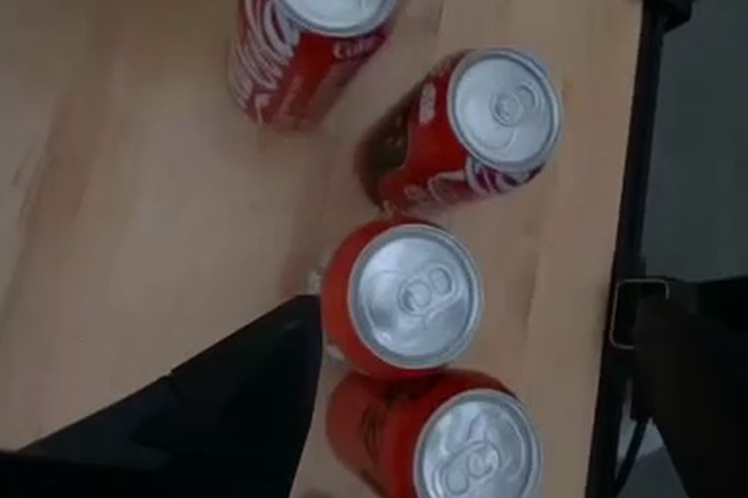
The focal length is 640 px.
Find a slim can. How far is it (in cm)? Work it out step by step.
Position in the image: (397, 284)
Edges: (378, 222), (421, 374)
Size in pixels = √((421 - 378)² + (374 - 222)²) = 158 px
Physical size ≈ 5.9 cm
Depth = focal length · physical size / size in pixels = 640 · 5.9 / 158 = 23.9 cm
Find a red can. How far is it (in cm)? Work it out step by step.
Position in the image: (457, 145)
Edges: (443, 59), (471, 201)
Size in pixels = √((471 - 443)² + (201 - 59)²) = 145 px
Physical size ≈ 6.2 cm
Depth = focal length · physical size / size in pixels = 640 · 6.2 / 145 = 27.4 cm
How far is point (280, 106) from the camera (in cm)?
30.8
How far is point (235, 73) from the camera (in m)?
0.31
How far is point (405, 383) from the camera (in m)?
0.26
